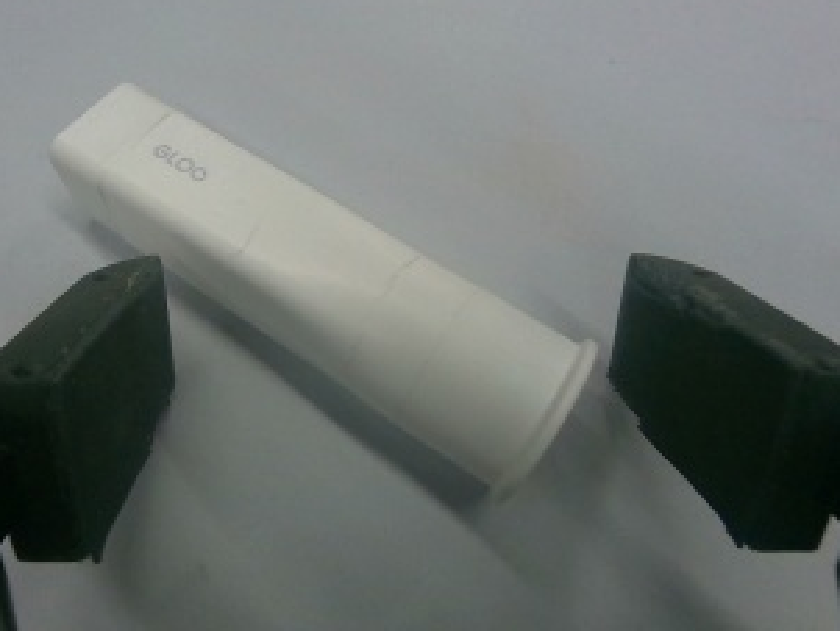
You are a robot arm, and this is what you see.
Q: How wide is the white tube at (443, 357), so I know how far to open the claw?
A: about 2 centimeters
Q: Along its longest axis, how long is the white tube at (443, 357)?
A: about 9 centimeters
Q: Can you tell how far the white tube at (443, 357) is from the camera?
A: about 8 centimeters
